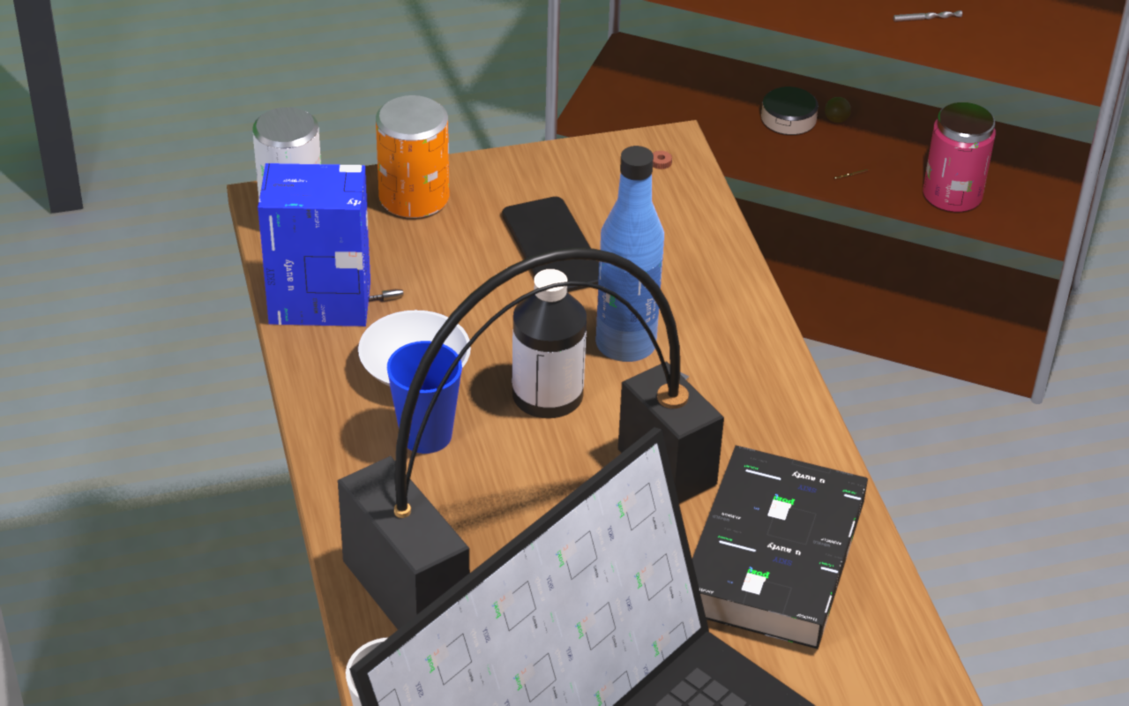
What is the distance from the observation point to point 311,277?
2112mm

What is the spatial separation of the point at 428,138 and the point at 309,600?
993mm

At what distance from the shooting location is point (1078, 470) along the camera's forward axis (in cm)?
321.9

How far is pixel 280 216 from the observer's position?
2059 mm

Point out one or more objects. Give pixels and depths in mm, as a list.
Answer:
- gear (661,160): 2349 mm
- bottle (549,350): 2008 mm

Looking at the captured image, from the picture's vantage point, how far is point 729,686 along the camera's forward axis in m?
1.83

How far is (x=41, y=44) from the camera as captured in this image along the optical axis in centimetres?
336.6

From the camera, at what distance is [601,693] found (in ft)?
5.85

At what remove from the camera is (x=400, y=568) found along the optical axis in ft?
5.94

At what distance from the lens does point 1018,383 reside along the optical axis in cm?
334.2

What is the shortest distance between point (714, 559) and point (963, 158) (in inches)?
54.48

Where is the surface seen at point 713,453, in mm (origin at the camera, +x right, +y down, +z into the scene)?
(134, 91, 1973)

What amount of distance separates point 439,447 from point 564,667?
1.150 ft

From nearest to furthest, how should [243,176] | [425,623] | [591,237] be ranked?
[425,623] < [591,237] < [243,176]

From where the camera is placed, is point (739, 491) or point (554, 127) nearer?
point (739, 491)

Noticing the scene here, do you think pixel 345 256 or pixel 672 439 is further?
pixel 345 256

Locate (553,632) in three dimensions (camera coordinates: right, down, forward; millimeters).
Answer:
(-9, 221, 1725)

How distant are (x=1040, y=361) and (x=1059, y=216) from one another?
223 millimetres
